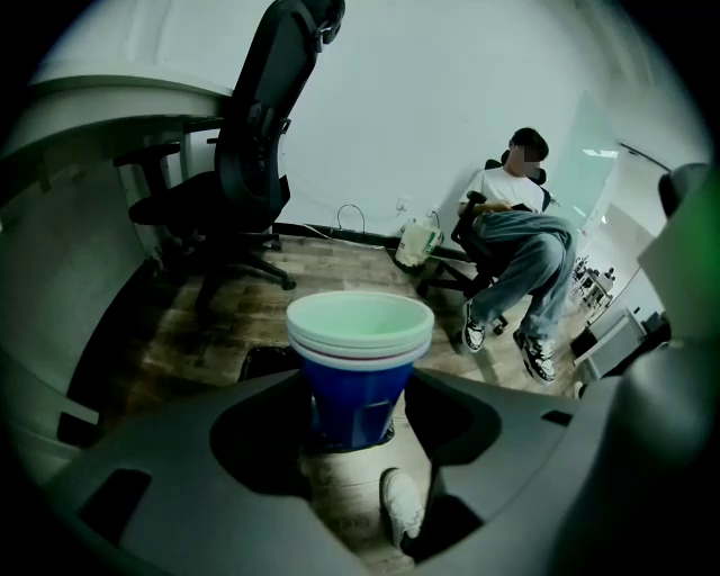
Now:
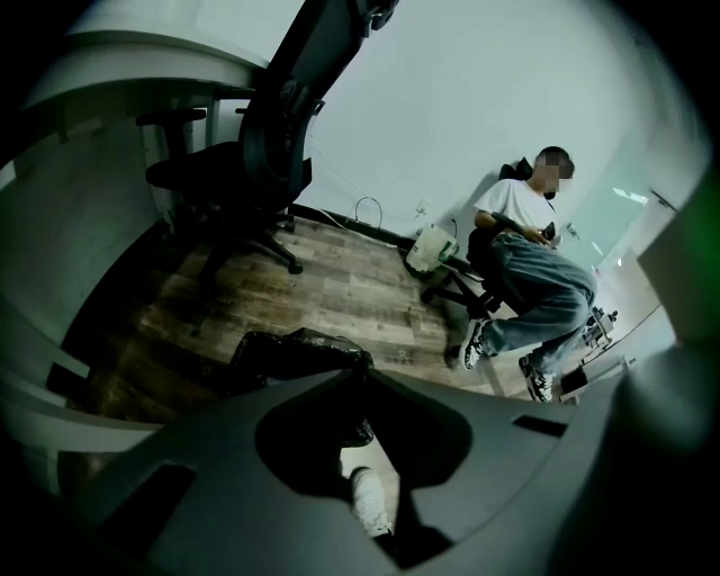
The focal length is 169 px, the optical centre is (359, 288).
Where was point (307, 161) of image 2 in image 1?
[283, 178]
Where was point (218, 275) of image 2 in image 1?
[213, 302]
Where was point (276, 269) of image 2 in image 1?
[269, 288]
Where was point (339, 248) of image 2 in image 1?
[328, 257]
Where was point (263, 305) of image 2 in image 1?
[263, 325]
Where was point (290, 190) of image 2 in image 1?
[271, 208]
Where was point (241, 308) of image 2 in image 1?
[241, 332]
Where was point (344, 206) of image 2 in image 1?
[326, 217]
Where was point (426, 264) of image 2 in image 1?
[416, 258]
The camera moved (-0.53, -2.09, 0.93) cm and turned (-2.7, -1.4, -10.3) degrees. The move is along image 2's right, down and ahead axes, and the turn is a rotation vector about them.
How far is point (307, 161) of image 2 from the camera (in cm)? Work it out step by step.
In image 1: (283, 178)
Lens distortion: too large to triangulate
Depth by eye ~ 52.3 cm
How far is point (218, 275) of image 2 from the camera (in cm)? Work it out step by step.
In image 1: (213, 302)
Lens distortion: too large to triangulate
Depth by eye ~ 63.2 cm
